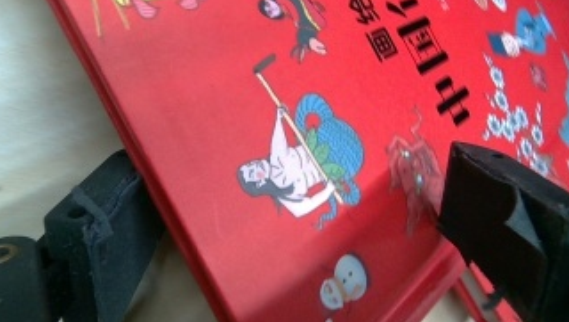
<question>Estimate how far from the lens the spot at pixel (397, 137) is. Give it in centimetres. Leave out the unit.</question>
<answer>10</answer>
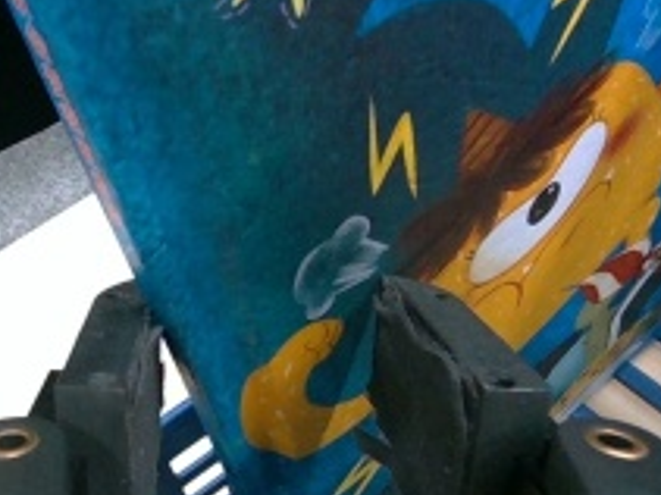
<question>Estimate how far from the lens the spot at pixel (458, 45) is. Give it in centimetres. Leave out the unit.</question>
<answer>8</answer>
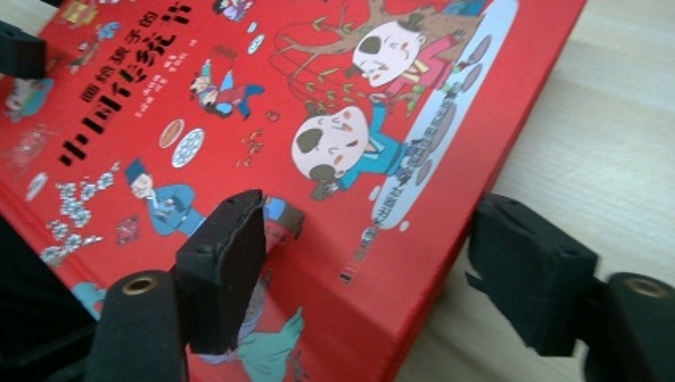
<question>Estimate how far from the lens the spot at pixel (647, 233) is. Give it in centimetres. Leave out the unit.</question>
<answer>10</answer>
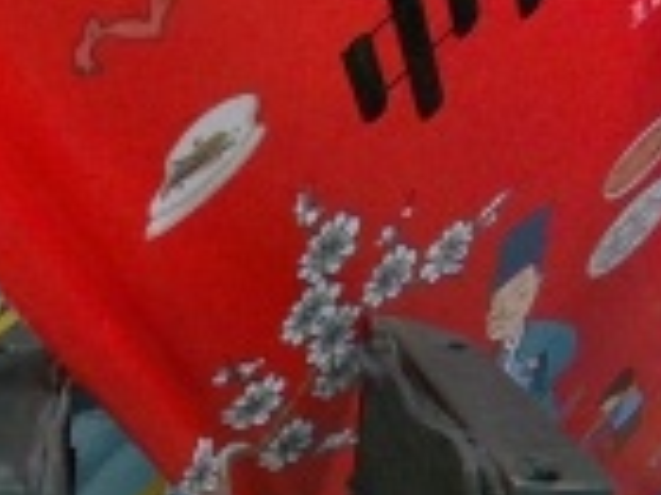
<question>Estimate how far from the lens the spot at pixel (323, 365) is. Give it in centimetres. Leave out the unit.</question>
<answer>10</answer>
